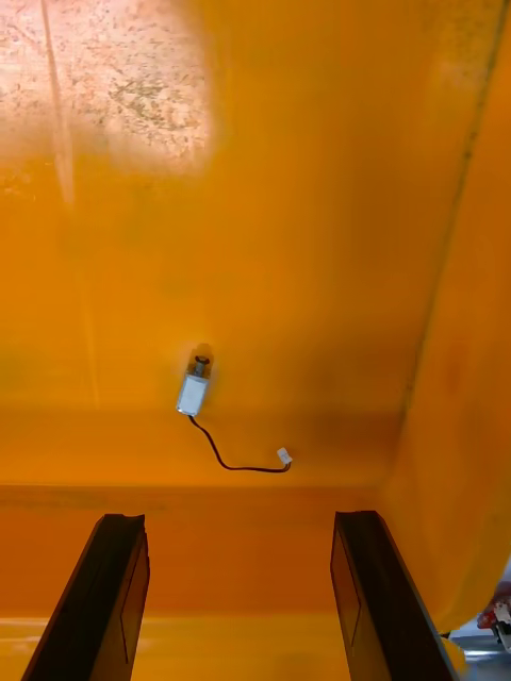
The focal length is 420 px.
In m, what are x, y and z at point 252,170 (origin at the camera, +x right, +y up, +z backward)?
(0.003, 0.060, -0.157)

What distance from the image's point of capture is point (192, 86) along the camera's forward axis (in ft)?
0.476

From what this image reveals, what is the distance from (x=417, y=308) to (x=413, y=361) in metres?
0.027

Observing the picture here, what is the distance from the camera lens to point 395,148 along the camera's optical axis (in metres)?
0.155

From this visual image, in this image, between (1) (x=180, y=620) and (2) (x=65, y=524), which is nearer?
(1) (x=180, y=620)

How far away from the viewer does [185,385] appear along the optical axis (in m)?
0.188

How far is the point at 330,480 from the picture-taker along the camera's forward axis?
0.227 m

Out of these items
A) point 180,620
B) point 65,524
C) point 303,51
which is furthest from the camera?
point 65,524

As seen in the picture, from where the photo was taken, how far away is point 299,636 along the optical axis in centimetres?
17.8

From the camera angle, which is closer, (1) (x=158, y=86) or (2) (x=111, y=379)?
(1) (x=158, y=86)

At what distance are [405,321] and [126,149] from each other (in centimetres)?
13.5

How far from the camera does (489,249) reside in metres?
0.148

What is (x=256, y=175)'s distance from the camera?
15.8 cm

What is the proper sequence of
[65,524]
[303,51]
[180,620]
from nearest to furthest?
[303,51]
[180,620]
[65,524]

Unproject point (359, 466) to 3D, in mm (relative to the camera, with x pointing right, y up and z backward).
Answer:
(61, -73, -223)

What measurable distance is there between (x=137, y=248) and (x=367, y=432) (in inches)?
5.62

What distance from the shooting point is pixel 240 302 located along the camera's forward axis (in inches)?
7.11

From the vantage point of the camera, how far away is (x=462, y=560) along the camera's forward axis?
164mm

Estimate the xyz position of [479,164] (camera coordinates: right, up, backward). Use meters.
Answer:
(0.087, 0.061, -0.153)

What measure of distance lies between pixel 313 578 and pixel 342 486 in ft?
0.176

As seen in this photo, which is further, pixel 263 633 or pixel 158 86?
pixel 263 633

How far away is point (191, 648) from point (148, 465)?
8.3 centimetres

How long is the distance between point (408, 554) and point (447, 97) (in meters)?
0.198
